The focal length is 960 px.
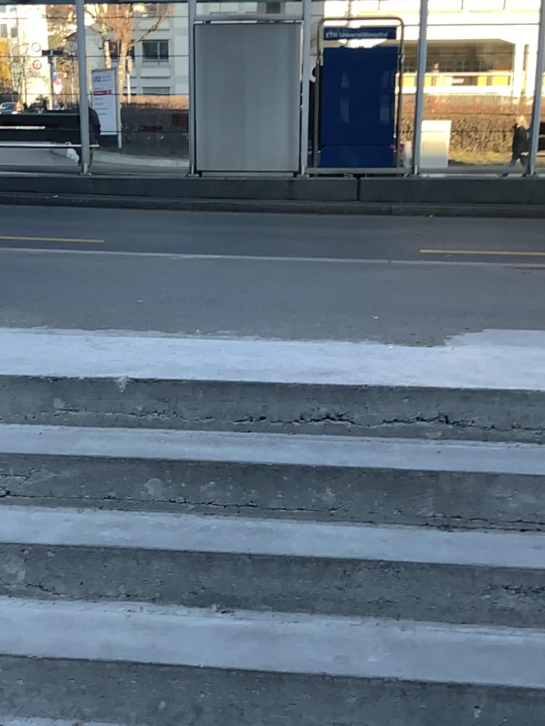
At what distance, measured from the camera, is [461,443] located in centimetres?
282

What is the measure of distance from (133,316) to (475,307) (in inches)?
57.7

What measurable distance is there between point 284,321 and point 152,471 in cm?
111

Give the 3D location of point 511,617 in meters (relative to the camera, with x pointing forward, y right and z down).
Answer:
(2.45, 0.61, 0.65)

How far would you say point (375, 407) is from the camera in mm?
2987

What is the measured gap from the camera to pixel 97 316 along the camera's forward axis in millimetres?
3775

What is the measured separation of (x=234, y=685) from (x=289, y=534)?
17.0 inches

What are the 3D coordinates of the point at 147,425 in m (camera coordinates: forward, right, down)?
(2.96, -0.39, 0.19)

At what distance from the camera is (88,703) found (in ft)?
7.57

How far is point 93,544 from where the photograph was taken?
2606mm

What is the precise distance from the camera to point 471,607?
97.4 inches

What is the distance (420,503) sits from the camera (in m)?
2.72

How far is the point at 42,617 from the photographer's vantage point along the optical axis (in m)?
2.41

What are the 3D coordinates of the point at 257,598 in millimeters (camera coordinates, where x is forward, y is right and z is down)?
(2505, -41, 618)

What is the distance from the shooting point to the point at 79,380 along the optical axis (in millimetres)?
3082
